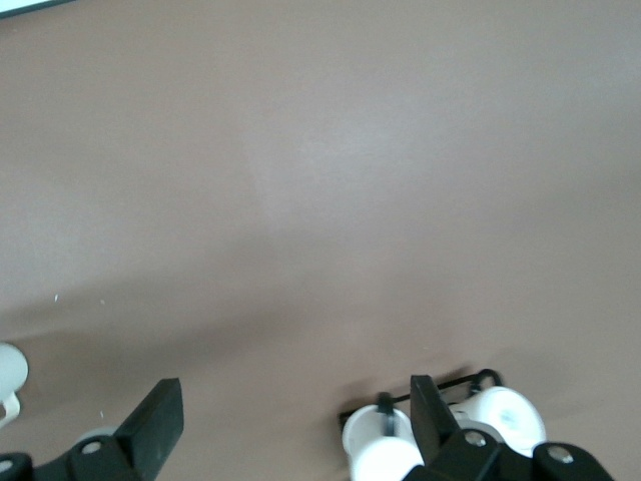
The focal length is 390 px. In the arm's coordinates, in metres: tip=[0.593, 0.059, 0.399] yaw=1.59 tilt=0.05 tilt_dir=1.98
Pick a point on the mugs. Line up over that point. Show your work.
Mugs: at (381, 455)
Where the gripper would land: (301, 256)
Error right in the image ≈ 0.088 m
Error up in the image ≈ -0.216 m
Image right, in the arm's axes = (cos(yaw), sin(yaw)) = (cos(1.59), sin(1.59)) = (-0.019, 1.000)
Image up, in the arm's axes = (-sin(yaw), cos(yaw)) = (-1.000, -0.019)
Move = error right × image right + error up × image up = 0.088 × (-0.019, 1.000) + (-0.216) × (-1.000, -0.019) = (0.214, 0.092) m
Goal = tip + move = (0.593, 0.059) + (0.214, 0.092) = (0.807, 0.151) m
Distance to move = √(0.214² + 0.092²) = 0.233 m
Already lined up (within 0.02 m)? 0.233 ≥ 0.02, so no
